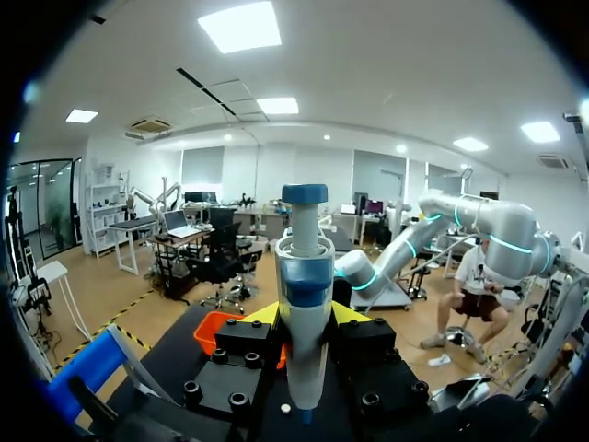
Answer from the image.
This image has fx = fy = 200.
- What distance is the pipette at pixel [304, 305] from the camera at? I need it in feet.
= 0.3
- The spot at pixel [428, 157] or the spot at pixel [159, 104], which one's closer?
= spot at pixel [159, 104]
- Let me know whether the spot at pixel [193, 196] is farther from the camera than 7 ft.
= Yes
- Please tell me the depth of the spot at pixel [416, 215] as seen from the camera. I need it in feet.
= 16.8
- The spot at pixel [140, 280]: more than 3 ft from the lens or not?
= Yes
